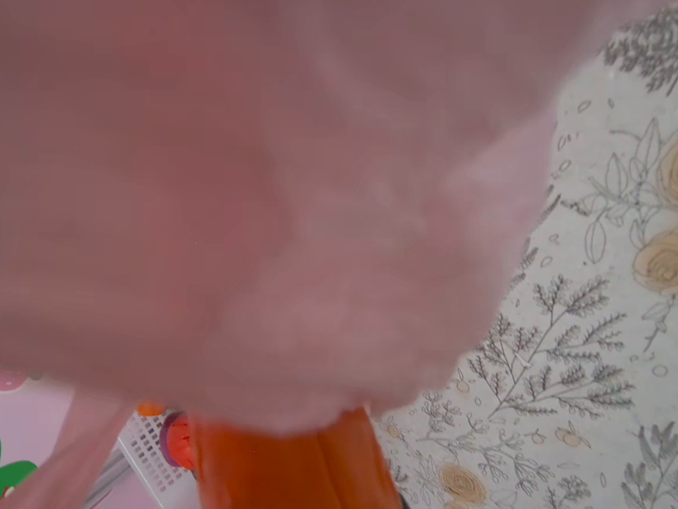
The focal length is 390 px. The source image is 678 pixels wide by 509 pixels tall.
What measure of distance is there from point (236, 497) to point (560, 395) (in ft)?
0.78

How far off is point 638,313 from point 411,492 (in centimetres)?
25.3

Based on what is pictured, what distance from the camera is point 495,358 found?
25.6 cm

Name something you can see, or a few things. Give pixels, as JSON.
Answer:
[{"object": "carrot", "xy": [296, 495]}]

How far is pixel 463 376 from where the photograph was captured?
276mm

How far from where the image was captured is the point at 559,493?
264 mm

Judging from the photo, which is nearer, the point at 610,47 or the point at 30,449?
the point at 610,47

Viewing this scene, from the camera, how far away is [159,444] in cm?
54.2

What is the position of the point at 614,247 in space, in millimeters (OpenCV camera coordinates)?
(133, -2, 198)

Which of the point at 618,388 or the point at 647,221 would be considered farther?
the point at 618,388

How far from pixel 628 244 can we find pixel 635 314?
3.6 centimetres

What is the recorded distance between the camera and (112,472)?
610 millimetres

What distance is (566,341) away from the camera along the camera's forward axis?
22.6 centimetres

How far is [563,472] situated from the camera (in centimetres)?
25.7

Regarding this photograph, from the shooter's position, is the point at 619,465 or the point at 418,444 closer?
the point at 619,465

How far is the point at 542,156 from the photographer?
19.8cm

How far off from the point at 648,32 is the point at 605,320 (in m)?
0.12

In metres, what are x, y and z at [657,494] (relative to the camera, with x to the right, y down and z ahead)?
(0.185, 0.131, 0.226)
